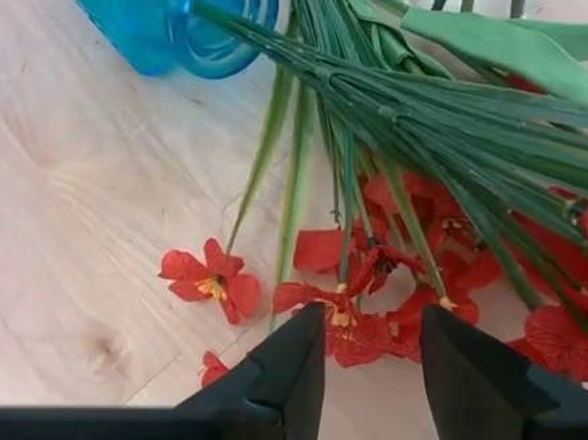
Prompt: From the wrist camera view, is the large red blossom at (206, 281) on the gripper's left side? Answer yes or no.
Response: yes

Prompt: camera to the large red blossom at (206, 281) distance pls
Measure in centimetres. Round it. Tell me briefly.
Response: About 16 centimetres from the camera.

